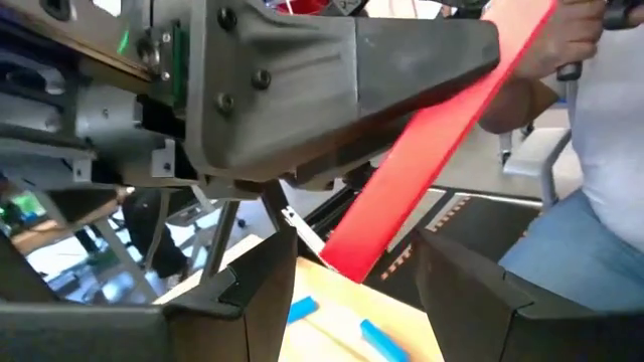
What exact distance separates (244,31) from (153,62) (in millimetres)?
28

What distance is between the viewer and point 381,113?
0.309 feet

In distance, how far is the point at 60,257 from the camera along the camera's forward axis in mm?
2372

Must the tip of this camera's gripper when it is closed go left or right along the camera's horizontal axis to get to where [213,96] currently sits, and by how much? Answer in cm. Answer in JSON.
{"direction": "left", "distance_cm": 4.1}

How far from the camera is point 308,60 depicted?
0.326 feet

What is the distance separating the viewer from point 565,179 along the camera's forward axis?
3.474ft

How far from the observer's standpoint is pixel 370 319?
1.509 feet

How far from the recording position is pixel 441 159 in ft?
0.313

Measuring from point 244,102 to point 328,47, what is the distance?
0.031 metres

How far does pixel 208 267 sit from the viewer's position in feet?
1.734

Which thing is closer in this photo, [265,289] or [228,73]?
[265,289]

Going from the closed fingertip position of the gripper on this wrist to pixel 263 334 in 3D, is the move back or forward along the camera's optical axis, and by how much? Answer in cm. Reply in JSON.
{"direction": "back", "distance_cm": 4.1}

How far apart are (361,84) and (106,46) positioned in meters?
0.068

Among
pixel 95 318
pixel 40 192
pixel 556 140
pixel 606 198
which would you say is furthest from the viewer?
pixel 556 140

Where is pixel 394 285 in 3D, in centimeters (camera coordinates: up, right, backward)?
(-46.8, 32.5, -151.2)

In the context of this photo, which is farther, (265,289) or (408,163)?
(408,163)

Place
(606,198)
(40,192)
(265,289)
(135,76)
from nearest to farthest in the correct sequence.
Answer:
(265,289)
(135,76)
(40,192)
(606,198)

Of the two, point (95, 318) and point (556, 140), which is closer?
point (95, 318)

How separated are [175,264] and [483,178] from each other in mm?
1931

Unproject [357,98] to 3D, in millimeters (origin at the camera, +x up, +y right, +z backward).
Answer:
(25, 10, -95)

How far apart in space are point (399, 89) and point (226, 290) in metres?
0.069

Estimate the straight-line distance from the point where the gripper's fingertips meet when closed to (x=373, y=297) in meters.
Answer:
0.420

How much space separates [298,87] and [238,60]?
20 mm

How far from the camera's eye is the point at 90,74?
84 millimetres

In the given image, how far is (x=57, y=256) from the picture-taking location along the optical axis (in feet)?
7.835

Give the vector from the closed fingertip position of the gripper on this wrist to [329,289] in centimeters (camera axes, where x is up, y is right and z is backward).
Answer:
(-15.5, -0.2, -43.0)

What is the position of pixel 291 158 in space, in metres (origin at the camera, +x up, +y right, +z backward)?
(0.008, -0.010, -0.101)
